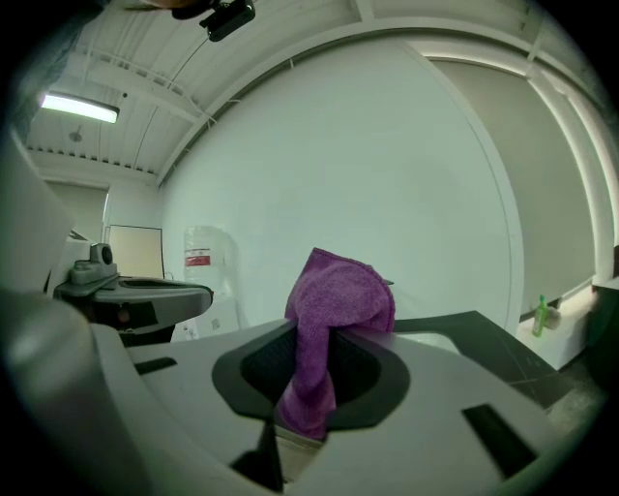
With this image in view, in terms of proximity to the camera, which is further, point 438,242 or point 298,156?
point 298,156

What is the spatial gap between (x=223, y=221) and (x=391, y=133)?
1141 mm

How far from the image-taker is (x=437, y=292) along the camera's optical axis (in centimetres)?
44.5

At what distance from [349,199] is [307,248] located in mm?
294

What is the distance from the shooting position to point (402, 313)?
0.506m

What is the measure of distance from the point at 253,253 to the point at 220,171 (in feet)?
2.708

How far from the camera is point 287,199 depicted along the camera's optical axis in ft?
2.415

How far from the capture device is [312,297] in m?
0.100

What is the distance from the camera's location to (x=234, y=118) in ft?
3.371

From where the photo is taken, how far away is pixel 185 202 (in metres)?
1.367

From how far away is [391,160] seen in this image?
20.03 inches

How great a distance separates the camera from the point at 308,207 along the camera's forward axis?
0.684 metres

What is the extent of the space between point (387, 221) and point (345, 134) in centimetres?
46.5

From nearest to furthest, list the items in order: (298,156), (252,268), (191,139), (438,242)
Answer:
(438,242) < (298,156) < (252,268) < (191,139)

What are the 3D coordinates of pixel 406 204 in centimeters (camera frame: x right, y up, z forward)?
(37.2, 16.3, 49.5)

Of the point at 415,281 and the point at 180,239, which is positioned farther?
the point at 180,239

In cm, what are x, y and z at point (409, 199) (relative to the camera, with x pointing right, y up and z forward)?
(38.3, 18.5, 48.8)

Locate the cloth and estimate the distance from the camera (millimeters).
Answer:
[333,300], 96 millimeters
